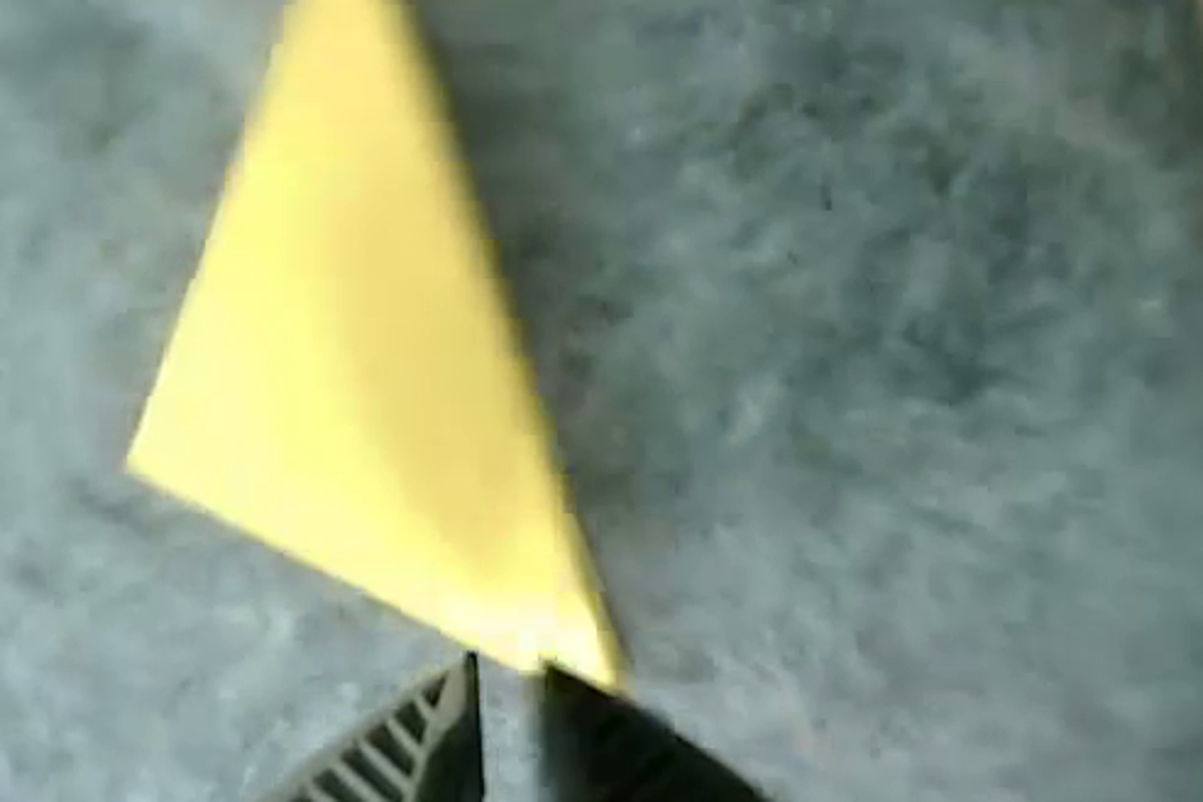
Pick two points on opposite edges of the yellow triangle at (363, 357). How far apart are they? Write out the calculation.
Real size ≈ 4.8 cm
Edges: (137, 431), (505, 312)
Apparent size = √((505 - 137)² + (431 - 312)²) = 387 px
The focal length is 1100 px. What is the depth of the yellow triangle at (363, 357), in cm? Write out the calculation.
Distance = focal length × real size / apparent size = 1100 × 4.8 / 387 = 13.6 cm
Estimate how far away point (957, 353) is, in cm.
12.5
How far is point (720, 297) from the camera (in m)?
0.124
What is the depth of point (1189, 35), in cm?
11.0
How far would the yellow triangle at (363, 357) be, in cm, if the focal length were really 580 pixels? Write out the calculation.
Distance = focal length × real size / apparent size = 580 × 4.8 / 387 = 7.2 cm
